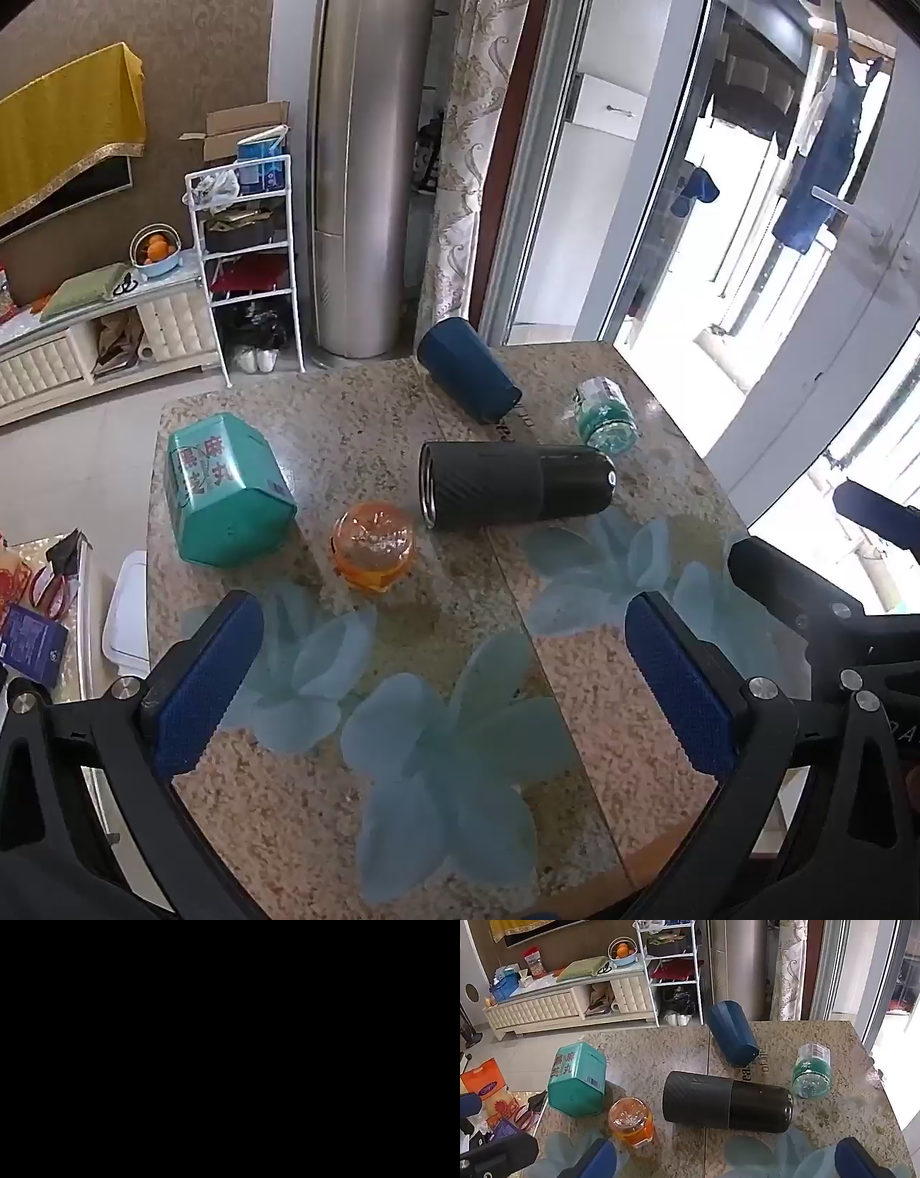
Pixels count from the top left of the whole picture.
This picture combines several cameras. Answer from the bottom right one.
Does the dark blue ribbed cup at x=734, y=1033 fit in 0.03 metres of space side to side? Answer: no
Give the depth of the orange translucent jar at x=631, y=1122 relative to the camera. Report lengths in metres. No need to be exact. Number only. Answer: 0.34
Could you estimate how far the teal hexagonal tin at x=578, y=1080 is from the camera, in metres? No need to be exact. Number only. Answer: 0.35
